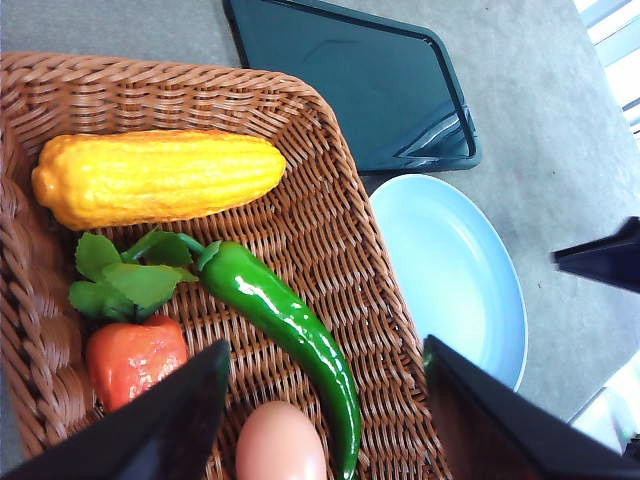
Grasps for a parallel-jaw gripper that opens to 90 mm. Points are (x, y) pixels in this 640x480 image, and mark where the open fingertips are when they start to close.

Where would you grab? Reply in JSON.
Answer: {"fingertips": [[434, 173], [449, 227]]}

